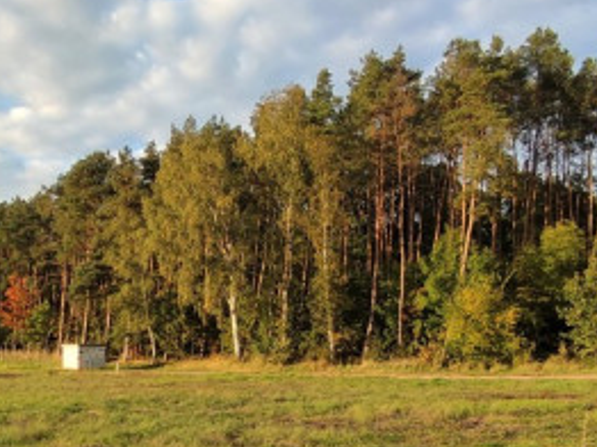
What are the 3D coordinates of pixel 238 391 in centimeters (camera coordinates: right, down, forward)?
(-228, 630, 2293)

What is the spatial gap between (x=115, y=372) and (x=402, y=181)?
72.2 feet

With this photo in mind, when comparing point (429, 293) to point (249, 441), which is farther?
point (429, 293)

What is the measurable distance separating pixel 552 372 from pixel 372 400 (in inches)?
593

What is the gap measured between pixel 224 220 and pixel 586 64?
26.0m

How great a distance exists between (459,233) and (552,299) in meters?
6.40

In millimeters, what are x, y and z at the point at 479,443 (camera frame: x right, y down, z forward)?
(3214, 3980, 11276)

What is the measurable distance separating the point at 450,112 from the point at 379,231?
8370 millimetres

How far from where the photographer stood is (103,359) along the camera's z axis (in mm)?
43767

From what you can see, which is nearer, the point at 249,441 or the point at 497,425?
the point at 249,441

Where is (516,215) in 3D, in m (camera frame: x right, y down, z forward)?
(14.76, -0.04, 47.05)

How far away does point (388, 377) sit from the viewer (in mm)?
29476

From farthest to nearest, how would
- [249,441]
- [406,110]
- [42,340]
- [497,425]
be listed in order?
[42,340], [406,110], [497,425], [249,441]

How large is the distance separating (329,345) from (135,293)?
15837 millimetres

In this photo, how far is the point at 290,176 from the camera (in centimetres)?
3921

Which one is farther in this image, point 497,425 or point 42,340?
point 42,340

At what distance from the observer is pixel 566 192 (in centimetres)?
4763

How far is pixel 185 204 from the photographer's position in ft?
131

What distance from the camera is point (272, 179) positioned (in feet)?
135

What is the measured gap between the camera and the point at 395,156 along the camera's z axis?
1663 inches

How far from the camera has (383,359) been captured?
1467 inches

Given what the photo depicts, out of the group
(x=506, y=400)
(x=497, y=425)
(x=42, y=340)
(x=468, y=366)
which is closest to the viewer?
(x=497, y=425)

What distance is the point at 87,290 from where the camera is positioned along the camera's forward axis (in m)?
52.6
